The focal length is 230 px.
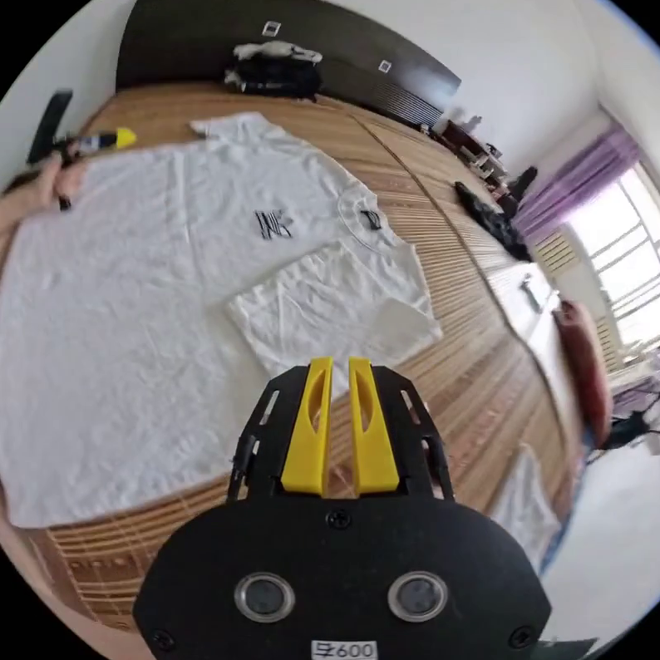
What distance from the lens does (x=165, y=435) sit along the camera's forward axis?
24.3 centimetres

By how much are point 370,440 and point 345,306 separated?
0.360 m

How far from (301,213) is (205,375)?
38.0cm

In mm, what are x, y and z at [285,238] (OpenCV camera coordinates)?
(-88, -177, 435)

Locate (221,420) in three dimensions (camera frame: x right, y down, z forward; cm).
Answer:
(-14.2, 11.5, 27.3)

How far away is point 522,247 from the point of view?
1.015 metres

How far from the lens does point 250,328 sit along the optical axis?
1.129 feet

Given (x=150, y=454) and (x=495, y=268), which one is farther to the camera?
(x=495, y=268)

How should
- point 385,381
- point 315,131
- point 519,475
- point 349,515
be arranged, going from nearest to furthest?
point 349,515 → point 385,381 → point 519,475 → point 315,131

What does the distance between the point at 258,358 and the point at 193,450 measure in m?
0.156

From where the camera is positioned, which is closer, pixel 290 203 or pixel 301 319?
pixel 301 319

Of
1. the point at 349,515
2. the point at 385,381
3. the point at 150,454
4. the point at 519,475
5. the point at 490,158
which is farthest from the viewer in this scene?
the point at 490,158

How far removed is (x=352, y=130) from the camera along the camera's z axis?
81.4cm

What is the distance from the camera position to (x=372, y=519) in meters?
0.043

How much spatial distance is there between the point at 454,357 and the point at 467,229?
64.4cm

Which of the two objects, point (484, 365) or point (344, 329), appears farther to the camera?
point (484, 365)

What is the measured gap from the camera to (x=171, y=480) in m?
0.214

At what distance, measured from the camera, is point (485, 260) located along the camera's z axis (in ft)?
2.494

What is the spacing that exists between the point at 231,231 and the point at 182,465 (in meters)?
0.387

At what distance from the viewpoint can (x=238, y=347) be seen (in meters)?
0.330

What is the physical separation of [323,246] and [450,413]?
424 millimetres

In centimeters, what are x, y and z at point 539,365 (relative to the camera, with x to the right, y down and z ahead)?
(71.5, 11.9, 59.3)

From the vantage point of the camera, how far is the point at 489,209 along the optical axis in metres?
0.996
